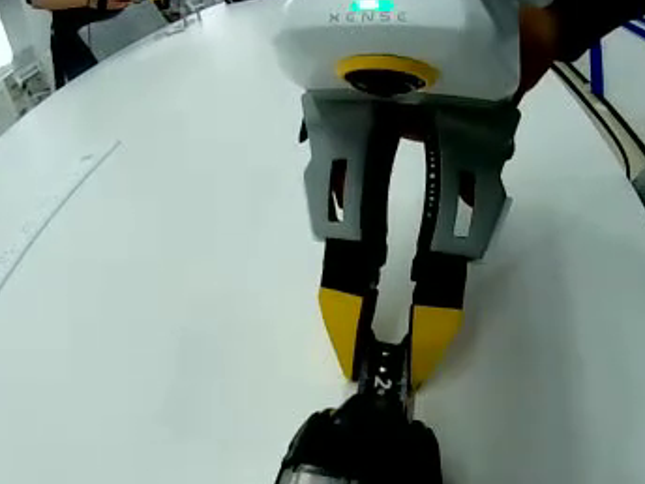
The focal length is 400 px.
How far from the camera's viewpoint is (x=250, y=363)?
20.1 centimetres

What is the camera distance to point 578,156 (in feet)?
1.08

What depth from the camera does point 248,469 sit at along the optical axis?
0.16 meters

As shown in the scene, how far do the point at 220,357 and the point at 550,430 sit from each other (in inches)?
6.96

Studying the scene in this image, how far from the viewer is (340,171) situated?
0.17 m

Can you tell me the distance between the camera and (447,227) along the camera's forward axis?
0.16m

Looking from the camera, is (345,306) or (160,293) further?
(160,293)

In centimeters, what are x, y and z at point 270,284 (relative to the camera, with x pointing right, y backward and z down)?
(-3.2, -24.1, 2.5)

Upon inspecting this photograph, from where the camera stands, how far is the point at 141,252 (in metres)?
0.28

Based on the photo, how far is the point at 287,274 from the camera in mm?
245

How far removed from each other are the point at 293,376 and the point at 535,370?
5.00 inches

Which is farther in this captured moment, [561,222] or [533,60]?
[561,222]

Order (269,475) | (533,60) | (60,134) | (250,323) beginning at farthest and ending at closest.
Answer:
(60,134) > (250,323) > (269,475) > (533,60)

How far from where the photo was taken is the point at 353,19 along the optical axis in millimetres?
85

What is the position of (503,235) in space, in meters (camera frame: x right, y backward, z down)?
(0.123, -0.252, -0.008)

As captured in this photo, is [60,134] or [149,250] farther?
[60,134]

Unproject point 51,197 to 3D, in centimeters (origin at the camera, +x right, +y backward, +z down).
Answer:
(-32.0, -39.2, -7.0)

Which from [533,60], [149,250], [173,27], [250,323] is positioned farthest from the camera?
[173,27]

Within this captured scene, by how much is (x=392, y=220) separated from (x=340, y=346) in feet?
0.39

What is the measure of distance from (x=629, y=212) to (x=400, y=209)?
0.20 metres

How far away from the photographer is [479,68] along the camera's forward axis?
92 mm

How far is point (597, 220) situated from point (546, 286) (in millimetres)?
99

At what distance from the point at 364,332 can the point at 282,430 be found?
0.06m
